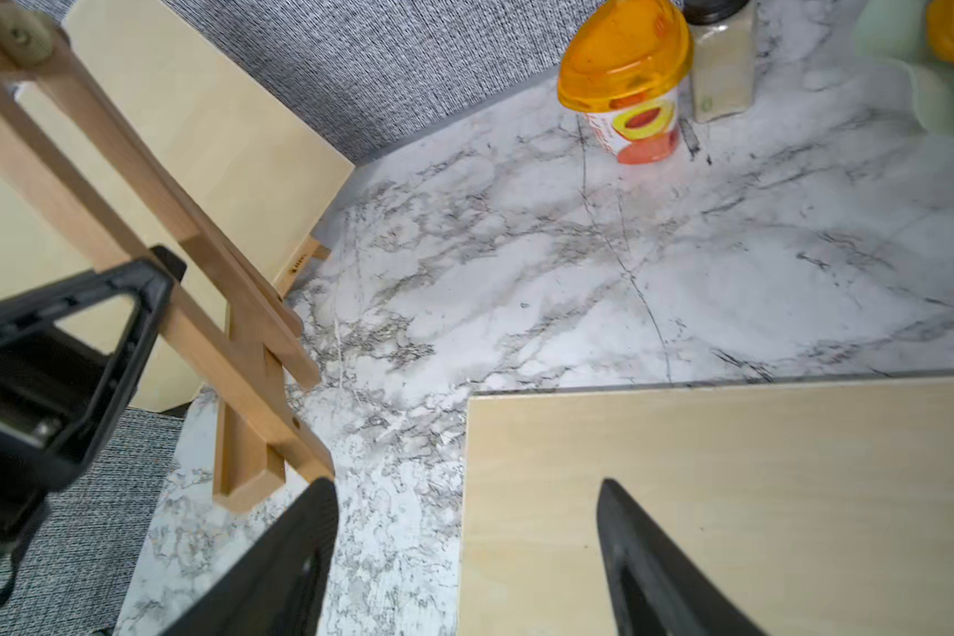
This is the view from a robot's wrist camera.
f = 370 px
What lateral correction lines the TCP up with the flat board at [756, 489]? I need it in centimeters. Lining my fingers up with the flat board at [756, 489] takes a sideways move of 18.2 cm right.
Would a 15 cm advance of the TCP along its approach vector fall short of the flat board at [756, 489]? no
